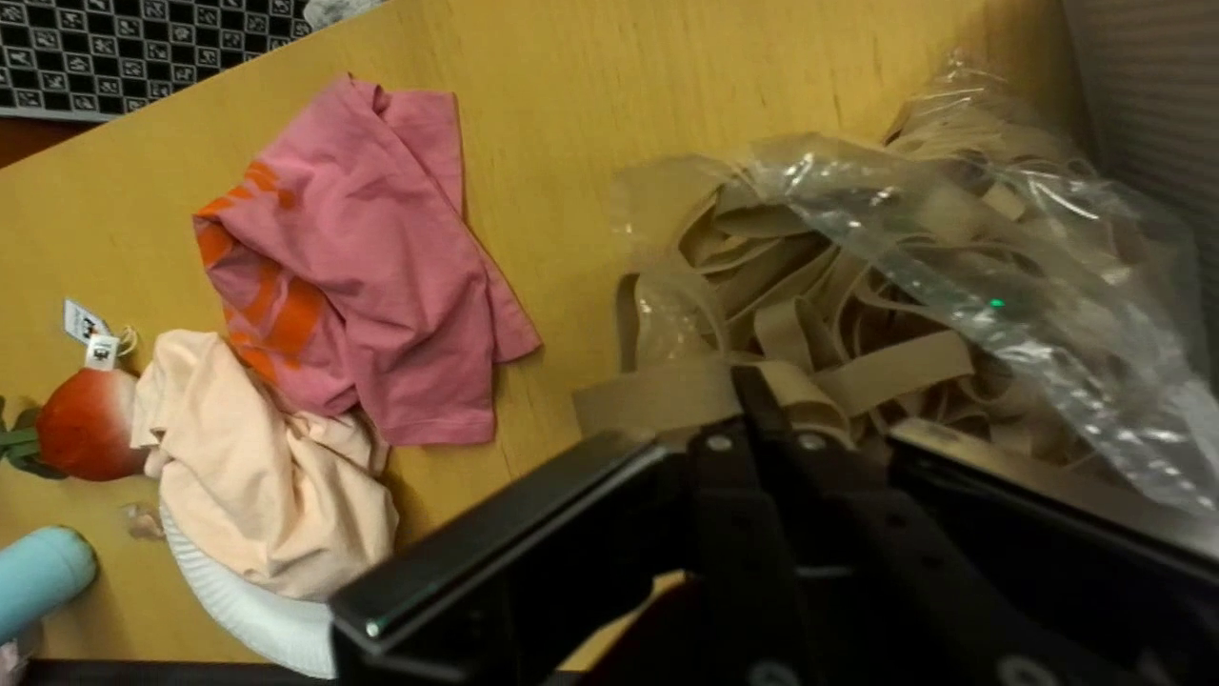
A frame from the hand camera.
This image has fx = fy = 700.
Question: If I poke the pink cloth at <374, 312> on its left side, will it slide toward the centre of the photo?
Answer: yes

Question: Is a left pan the correct fix for the peach cloth at <277, 501> being off-centre?
Answer: yes

